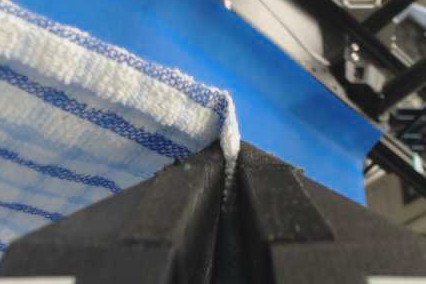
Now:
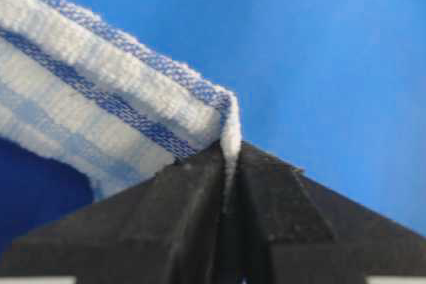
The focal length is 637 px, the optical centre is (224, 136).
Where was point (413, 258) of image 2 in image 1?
on the gripper
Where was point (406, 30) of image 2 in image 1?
hidden
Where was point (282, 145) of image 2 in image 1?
out of view
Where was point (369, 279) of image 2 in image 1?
on the gripper
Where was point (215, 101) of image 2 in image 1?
moved
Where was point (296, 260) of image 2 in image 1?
on the gripper
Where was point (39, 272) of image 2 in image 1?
on the gripper
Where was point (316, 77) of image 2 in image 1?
hidden
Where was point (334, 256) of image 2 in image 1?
on the gripper
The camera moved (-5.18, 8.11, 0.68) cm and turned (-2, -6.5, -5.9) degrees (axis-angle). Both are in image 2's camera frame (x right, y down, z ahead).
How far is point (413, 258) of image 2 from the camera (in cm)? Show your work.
Match in image 1: it moves with the camera, so can't triangulate
Estimated depth ~ 8.5 cm
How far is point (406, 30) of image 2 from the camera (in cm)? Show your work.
Match in image 1: hidden, so can't triangulate
Estimated depth ~ 40.7 cm
